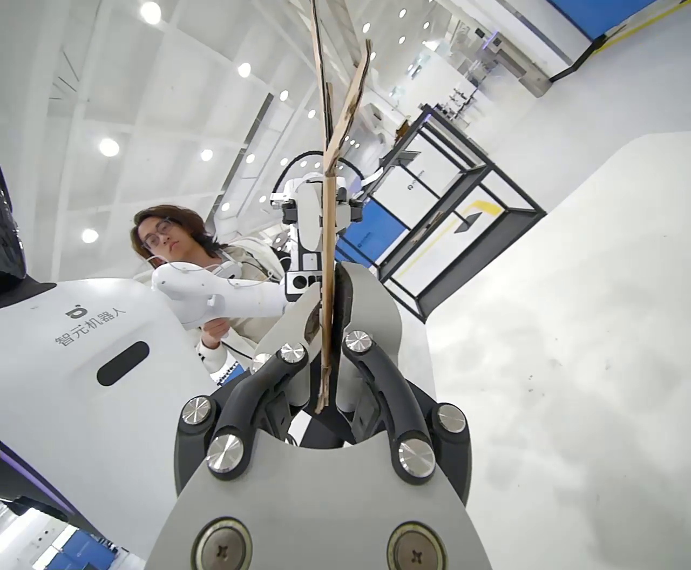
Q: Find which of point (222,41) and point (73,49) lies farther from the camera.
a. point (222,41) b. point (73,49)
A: a
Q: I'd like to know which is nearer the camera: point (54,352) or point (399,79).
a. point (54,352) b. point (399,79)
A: a
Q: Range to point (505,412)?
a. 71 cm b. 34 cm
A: b
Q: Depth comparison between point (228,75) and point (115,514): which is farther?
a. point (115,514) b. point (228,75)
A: b
